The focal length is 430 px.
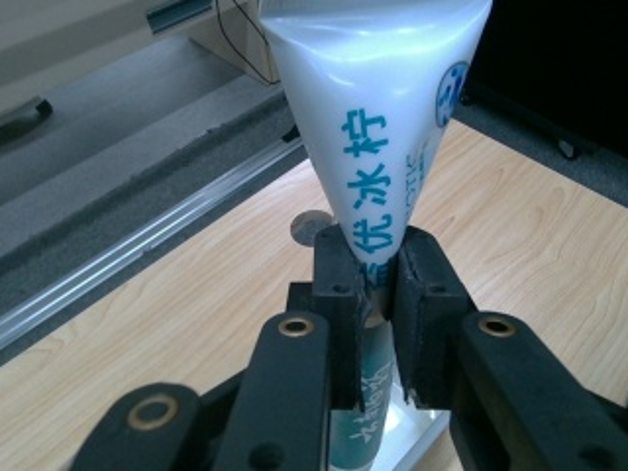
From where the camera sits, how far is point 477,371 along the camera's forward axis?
65 mm

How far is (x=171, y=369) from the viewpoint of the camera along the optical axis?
36.9 centimetres

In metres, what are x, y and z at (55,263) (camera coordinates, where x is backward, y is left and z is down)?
(-1.207, 0.720, 0.080)

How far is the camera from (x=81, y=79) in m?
1.764

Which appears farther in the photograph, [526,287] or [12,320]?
[12,320]

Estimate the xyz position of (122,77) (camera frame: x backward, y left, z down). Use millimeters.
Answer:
(-1750, 777, -643)

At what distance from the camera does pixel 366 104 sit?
0.071 metres

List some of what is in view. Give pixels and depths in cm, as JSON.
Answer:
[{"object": "tube", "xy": [373, 148], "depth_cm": 7.5}]

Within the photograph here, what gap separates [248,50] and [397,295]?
5.699ft

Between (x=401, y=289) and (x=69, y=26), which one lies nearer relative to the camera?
(x=401, y=289)

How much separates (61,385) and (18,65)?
1.043m

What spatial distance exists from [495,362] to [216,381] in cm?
33.4

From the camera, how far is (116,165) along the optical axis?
143.2 centimetres

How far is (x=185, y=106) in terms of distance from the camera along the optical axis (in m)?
1.602

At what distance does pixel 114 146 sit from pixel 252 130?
0.477 metres

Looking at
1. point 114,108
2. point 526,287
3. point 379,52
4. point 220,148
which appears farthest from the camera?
point 114,108

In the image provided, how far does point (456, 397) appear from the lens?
0.250 feet

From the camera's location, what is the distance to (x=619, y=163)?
4.161 feet
